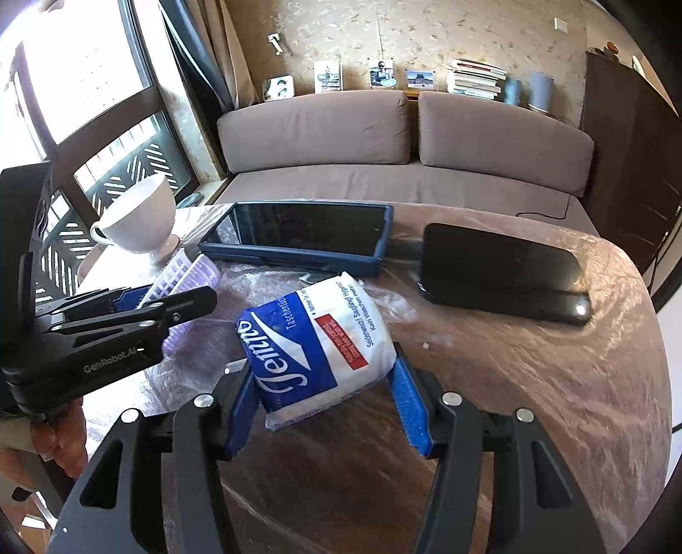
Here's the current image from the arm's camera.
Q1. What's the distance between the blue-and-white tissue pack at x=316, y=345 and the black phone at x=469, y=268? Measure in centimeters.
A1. 11.8 cm.

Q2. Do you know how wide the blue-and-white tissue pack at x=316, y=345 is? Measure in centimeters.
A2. 5.6 cm.

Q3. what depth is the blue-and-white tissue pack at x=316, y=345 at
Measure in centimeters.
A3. 9.9 cm.

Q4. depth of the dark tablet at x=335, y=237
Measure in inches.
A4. 7.0 in.

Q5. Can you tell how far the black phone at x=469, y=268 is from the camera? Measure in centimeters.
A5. 15.6 cm.

